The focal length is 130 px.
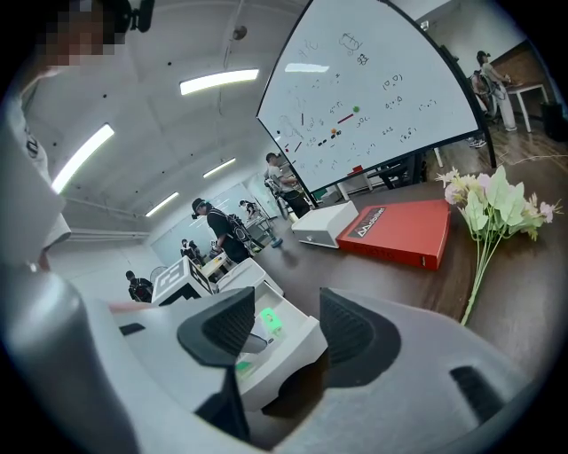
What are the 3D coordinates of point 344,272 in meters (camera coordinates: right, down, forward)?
(0.136, 0.113, 0.281)

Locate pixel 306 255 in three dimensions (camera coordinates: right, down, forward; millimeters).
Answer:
(75, 114, 457)

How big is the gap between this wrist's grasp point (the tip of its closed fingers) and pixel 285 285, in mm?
298

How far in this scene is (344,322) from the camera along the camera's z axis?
0.064m

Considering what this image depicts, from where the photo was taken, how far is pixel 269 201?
5.119 meters

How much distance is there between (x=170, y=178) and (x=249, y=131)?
10.609 feet

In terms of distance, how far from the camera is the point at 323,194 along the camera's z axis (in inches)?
142.27

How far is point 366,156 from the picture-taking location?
0.606 m

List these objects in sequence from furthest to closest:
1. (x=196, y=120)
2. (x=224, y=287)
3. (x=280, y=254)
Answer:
(x=196, y=120), (x=280, y=254), (x=224, y=287)

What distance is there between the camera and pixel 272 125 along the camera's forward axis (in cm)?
99.0

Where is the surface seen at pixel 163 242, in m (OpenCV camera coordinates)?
(-4.325, 0.688, 3.788)

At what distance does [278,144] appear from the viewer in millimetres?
1104

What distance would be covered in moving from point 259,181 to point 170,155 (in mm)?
3167

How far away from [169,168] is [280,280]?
197.97 inches

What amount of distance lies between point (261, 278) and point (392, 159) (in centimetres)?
75.2

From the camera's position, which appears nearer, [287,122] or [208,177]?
[287,122]

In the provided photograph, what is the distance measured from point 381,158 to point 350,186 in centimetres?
274.6

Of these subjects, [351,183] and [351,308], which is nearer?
[351,308]

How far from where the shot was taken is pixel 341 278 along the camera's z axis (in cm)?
27.2

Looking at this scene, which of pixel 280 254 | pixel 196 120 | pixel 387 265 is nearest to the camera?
pixel 387 265

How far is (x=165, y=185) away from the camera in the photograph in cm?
364.8

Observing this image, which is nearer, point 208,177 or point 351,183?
point 351,183

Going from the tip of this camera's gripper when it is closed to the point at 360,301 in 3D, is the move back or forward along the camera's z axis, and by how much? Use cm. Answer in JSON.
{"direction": "back", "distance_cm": 3.9}

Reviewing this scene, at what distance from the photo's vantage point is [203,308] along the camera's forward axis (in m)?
0.058

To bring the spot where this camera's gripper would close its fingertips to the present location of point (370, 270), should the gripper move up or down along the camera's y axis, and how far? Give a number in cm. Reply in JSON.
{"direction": "down", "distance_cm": 4.4}

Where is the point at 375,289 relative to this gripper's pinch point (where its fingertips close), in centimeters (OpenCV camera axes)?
(16.7, 6.4, 9.0)

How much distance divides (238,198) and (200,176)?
166.5 cm
